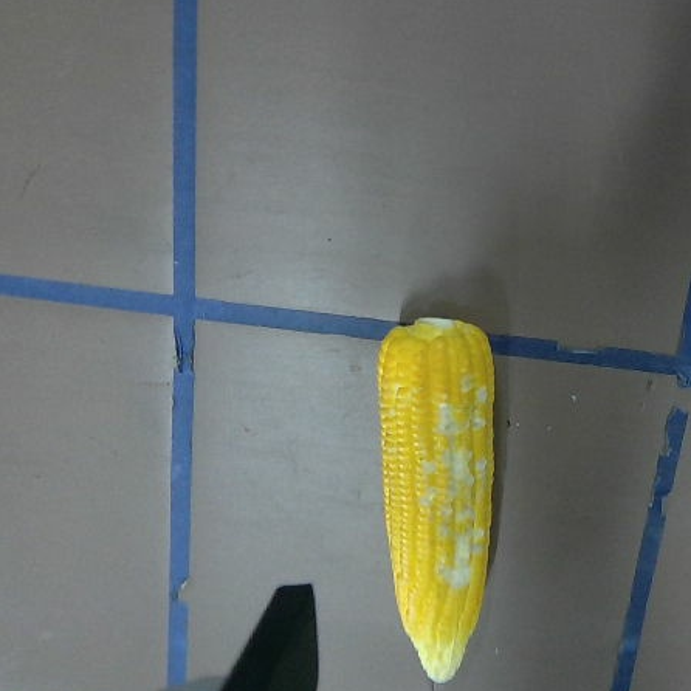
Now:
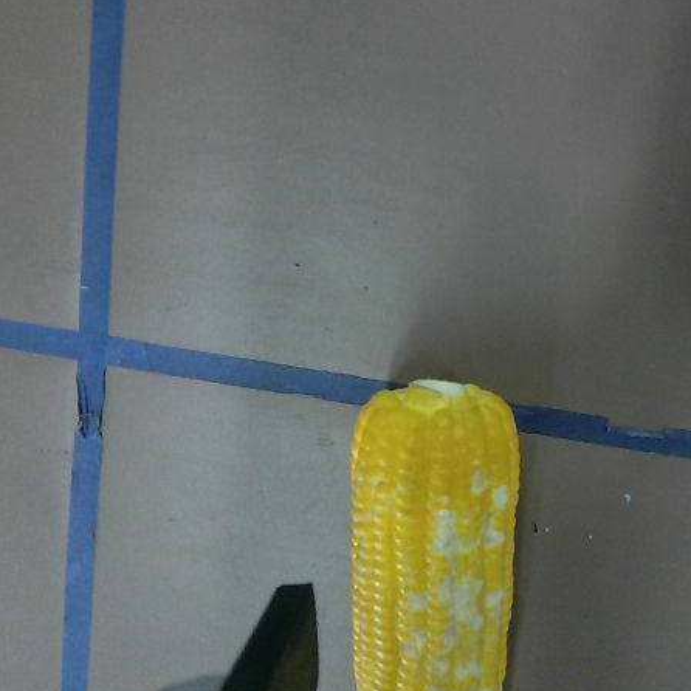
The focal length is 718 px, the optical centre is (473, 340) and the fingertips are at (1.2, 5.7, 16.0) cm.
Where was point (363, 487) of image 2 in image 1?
[387, 392]
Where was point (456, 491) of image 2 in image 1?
[451, 391]
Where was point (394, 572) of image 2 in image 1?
[412, 448]
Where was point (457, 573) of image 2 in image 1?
[454, 447]
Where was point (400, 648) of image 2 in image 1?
[418, 500]
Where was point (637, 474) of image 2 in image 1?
[580, 381]
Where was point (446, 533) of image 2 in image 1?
[446, 420]
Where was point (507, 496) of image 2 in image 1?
[486, 394]
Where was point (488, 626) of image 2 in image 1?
[477, 484]
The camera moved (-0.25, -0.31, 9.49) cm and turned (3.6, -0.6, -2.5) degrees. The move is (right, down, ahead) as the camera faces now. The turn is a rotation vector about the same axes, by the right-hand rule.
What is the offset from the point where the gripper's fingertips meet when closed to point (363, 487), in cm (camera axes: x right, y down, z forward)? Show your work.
In image 1: (387, 392)
Lens distortion: small
Without the rotation = (387, 392) rotated by (-3.6, 0.6, 2.5) degrees = (391, 434)
Shift in y = 434 - 487 = -53 px
Pixels from centre = 434 - 340 = 94 px
Depth = (focal length * move down - pixels from centre * move ahead) / shift = (718 * (-0.31) - 94 * 9.49) / (-53) = (-222.58 - 892.06) / (-53) = -1114.64 / (-53) = 21.0 cm
Right of the camera = (x - centre x) * depth / focal length = (363 - 473) * 21.0 / 718 = -3.2 cm
Down from the camera = (y - centre y) * depth / focal length = (487 - 340) * 21.0 / 718 = 4.3 cm
Offset = (right, down, depth) - fingertips = (-3.2, 4.3, 21.0) - (1.2, 5.7, 16.0) = (-4.4, -1.4, 5.0) cm
Between the fingers? no
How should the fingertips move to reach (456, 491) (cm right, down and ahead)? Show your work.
In image 1: (451, 391)
Lens distortion: small
Without the rotation = (451, 391) rotated by (-3.6, 0.6, 2.5) degrees = (455, 436)
Shift in y = 436 - 491 = -55 px
Pixels from centre = 436 - 340 = 96 px
Depth = (focal length * move down - pixels from centre * move ahead) / shift = (718 * (-0.31) - 96 * 9.49) / (-55) = (-222.58 - 911.04) / (-55) = -1133.62 / (-55) = 20.6 cm
Right of the camera = (x - centre x) * depth / focal length = (456 - 473) * 20.6 / 718 = -0.5 cm
Down from the camera = (y - centre y) * depth / focal length = (491 - 340) * 20.6 / 718 = 4.3 cm
Offset = (right, down, depth) - fingertips = (-0.5, 4.3, 20.6) - (1.2, 5.7, 16.0) = (-1.7, -1.4, 4.6) cm
Between the fingers? no
